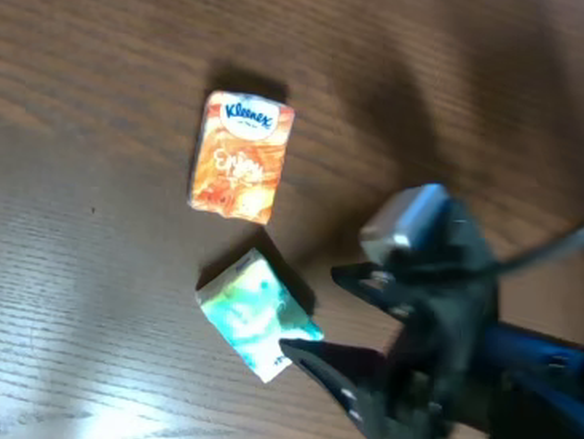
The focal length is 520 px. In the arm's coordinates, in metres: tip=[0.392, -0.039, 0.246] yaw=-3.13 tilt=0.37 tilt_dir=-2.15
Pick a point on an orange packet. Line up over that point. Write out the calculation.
Orange packet: at (249, 122)
Where the gripper would land: (151, 212)
Gap right in the picture ≈ 0.057 m
Gap up in the picture ≈ 0.058 m
Picture right, in the arm's axes = (cos(yaw), sin(yaw)) = (cos(-3.13), sin(-3.13)) = (-1.000, -0.012)
Picture up, in the arm's axes = (-sin(yaw), cos(yaw)) = (0.012, -1.000)
Move = gap right × picture right + gap up × picture up = 0.057 × (-1.000, -0.012) + 0.058 × (0.012, -1.000) = (-0.056, -0.059) m
New position = tip + move = (0.392, -0.039) + (-0.056, -0.059) = (0.336, -0.098) m
Distance to move = √((-0.056)² + (-0.059)²) = 0.081 m
Lined up already (within 0.02 m)? 0.081 ≥ 0.02, so no
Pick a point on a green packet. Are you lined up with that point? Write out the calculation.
Green packet: at (252, 308)
Where the gripper would land: (151, 212)
Gap right in the picture ≈ 0.061 m
Gap up in the picture ≈ -0.059 m
Picture right, in the arm's axes = (cos(yaw), sin(yaw)) = (cos(-3.13), sin(-3.13)) = (-1.000, -0.012)
Picture up, in the arm's axes = (-sin(yaw), cos(yaw)) = (0.012, -1.000)
Move = gap right × picture right + gap up × picture up = 0.061 × (-1.000, -0.012) + (-0.059) × (0.012, -1.000) = (-0.062, 0.058) m
New position = tip + move = (0.392, -0.039) + (-0.062, 0.058) = (0.330, 0.019) m
Distance to move = √((-0.062)² + 0.058²) = 0.085 m
Lined up (within 0.02 m)? 0.085 ≥ 0.02, so no
